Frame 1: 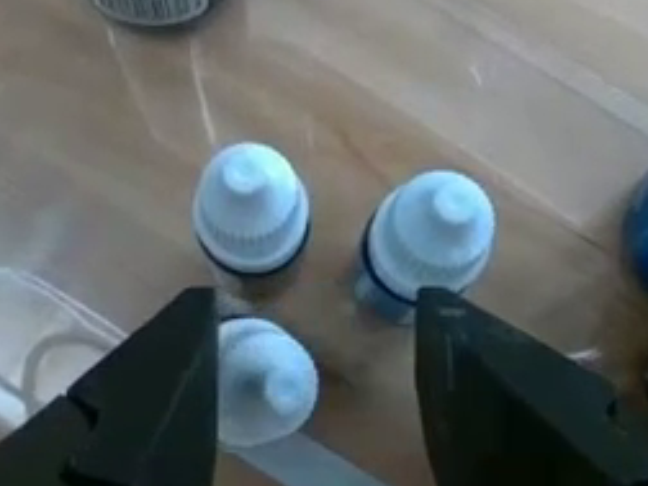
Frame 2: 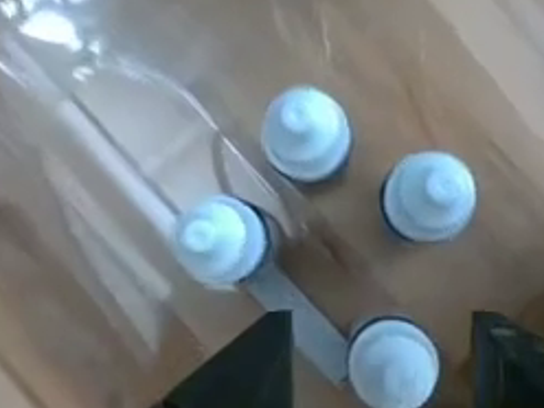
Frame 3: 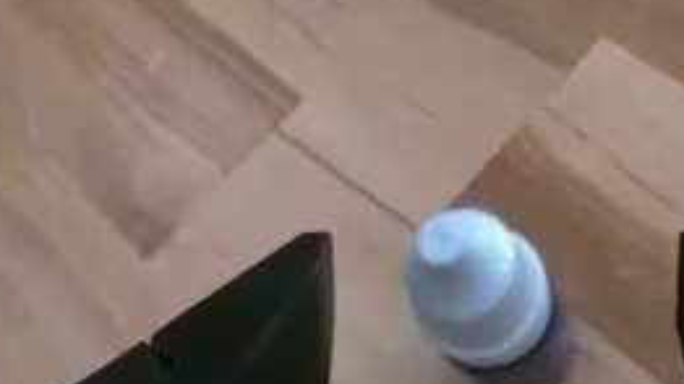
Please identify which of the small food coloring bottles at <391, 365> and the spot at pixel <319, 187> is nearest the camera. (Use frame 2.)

The small food coloring bottles at <391, 365>.

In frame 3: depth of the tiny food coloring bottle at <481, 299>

9.8cm.

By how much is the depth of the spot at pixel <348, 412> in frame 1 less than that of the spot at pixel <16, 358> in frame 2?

2.6cm.

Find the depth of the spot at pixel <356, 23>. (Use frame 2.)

18.2cm.

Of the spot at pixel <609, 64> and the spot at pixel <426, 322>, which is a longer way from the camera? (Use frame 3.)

The spot at pixel <609, 64>.

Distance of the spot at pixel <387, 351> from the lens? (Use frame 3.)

14.2cm.

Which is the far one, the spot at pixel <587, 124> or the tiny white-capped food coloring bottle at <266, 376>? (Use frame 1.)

The spot at pixel <587, 124>.

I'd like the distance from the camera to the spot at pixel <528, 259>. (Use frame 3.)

10.3cm.

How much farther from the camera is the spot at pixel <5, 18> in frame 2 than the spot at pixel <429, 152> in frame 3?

3.7cm.

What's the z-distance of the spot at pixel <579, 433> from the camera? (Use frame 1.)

7.0cm.

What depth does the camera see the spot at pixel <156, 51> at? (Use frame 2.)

18.7cm.

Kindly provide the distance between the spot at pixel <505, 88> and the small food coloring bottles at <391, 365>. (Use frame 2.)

8.2cm.

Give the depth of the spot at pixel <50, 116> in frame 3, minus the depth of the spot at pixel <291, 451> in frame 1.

3.5cm.

